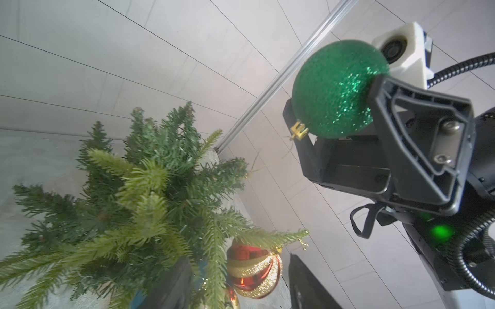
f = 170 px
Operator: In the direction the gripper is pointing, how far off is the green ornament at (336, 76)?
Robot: 4.4 cm
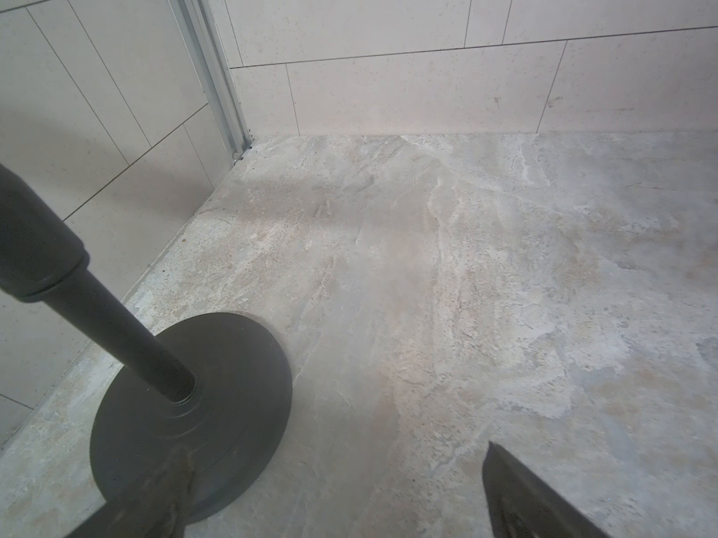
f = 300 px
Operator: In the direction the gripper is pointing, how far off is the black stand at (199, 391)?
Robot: 6.4 cm
